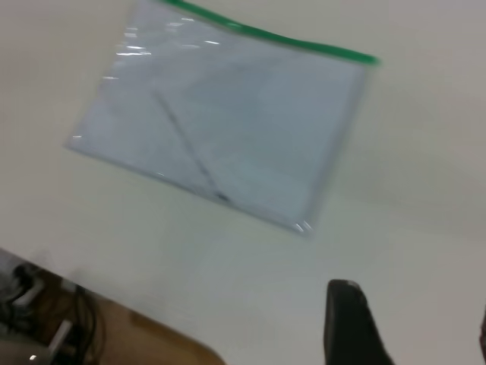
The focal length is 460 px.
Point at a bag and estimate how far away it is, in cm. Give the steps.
Location: (227, 128)
Endpoints: (113, 63), (338, 146)
Size in pixels = sqrt((338 - 113)^2 + (146 - 63)^2) = 240 px
True size ≈ 30.2 cm
Depth = focal length * true size / size in pixels = 460 * 30.2 / 240 = 57.9 cm
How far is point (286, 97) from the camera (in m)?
0.544
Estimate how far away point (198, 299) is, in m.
0.472
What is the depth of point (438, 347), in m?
0.420
